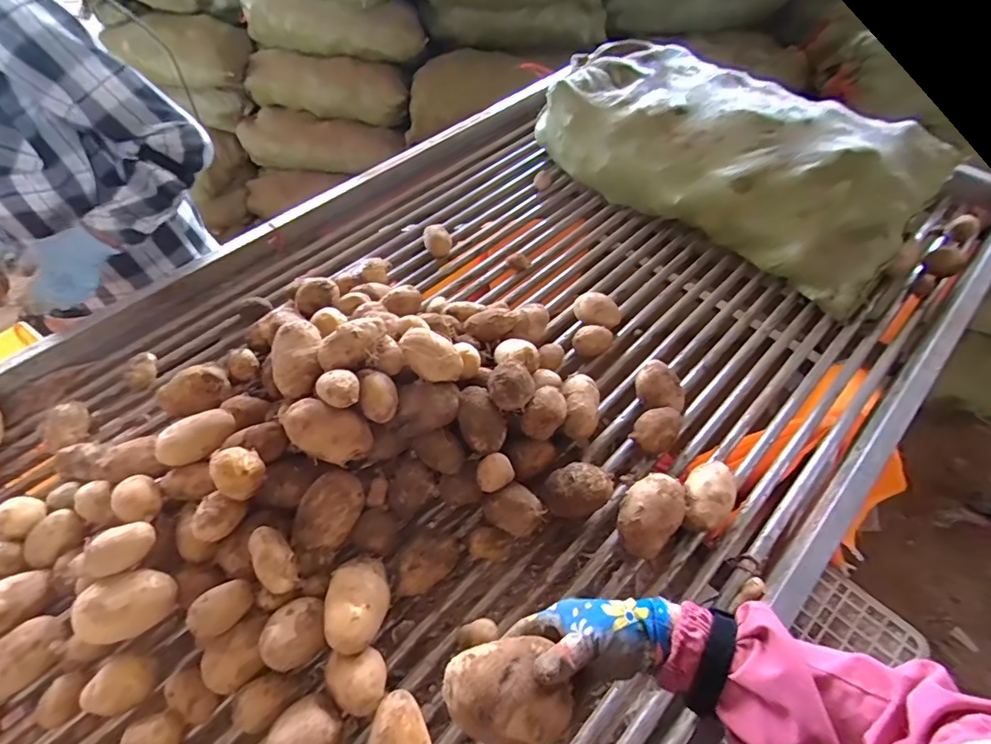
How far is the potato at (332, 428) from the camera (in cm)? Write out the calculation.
Edge pixels: (279, 417), (372, 447)
Actual span ≈ 11.9 cm
Span in pixels = √((372 − 279)² + (447 − 417)²) = 98 px
Focal length ≈ 500 px
Distance = focal length × actual span / span in pixels = 500 × 11.9 / 98 = 60.7 cm
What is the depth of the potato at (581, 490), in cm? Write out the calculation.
Edge pixels: (539, 490), (614, 490)
Actual span ≈ 9.6 cm
Span in pixels = 614 − 539 = 75 px
Distance = focal length × actual span / span in pixels = 500 × 9.6 / 75 = 64.0 cm
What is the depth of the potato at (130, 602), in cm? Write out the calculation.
Edge pixels: (71, 622), (177, 591)
Actual span ≈ 11.9 cm
Span in pixels = √((177 − 71)² + (622 − 591)²) = 110 px
Distance = focal length × actual span / span in pixels = 500 × 11.9 / 110 = 54.1 cm
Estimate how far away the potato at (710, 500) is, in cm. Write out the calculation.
Edge pixels: (711, 461), (711, 531)
Actual span ≈ 9.0 cm
Span in pixels = 531 − 461 = 70 px
Distance = focal length × actual span / span in pixels = 500 × 9.0 / 70 = 64.3 cm
